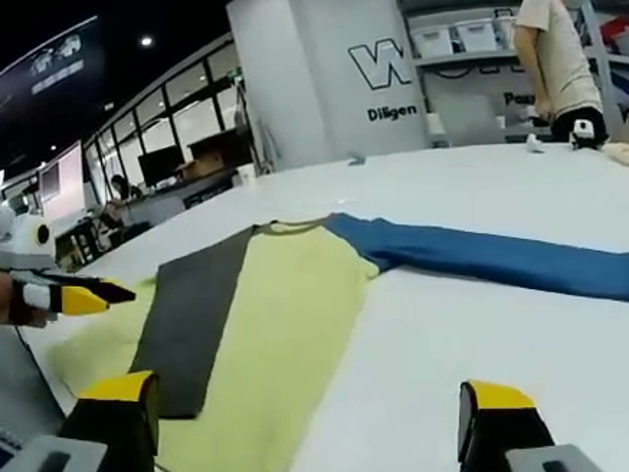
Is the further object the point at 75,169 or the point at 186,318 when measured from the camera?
the point at 75,169

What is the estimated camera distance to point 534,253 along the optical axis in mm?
257

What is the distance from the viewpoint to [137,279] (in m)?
0.479

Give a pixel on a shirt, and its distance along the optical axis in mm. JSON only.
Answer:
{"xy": [267, 330], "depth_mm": 263}

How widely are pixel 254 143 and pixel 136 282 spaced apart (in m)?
2.542

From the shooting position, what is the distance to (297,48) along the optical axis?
2.443 metres

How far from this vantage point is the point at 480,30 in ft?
5.013

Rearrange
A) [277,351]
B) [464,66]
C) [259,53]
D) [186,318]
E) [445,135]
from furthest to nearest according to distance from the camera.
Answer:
1. [259,53]
2. [464,66]
3. [445,135]
4. [186,318]
5. [277,351]

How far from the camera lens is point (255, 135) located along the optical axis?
2.760 m

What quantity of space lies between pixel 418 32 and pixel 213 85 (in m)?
3.048

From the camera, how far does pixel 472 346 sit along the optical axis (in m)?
0.187

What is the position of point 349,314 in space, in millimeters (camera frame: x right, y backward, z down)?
(31, -260, 69)

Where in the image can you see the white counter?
[569,359]

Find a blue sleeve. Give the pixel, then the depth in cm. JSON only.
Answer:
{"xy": [497, 258], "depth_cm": 26.3}

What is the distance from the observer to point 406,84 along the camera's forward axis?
2438mm

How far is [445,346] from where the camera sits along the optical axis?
0.640ft

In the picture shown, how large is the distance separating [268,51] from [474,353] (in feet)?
10.136

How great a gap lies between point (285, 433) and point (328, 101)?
3006mm

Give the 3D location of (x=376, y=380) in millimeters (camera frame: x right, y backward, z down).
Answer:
(42, -184, 96)

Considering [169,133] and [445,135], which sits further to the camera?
[169,133]
